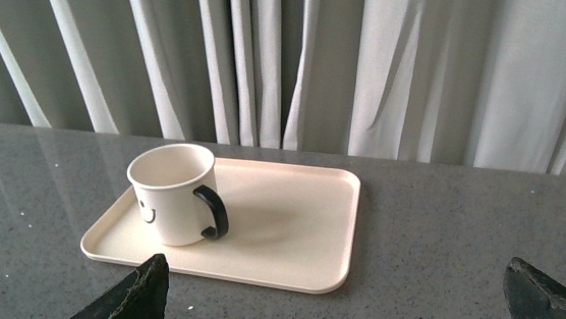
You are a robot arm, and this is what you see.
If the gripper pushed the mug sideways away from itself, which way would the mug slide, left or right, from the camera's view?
Left
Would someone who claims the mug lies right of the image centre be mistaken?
Yes
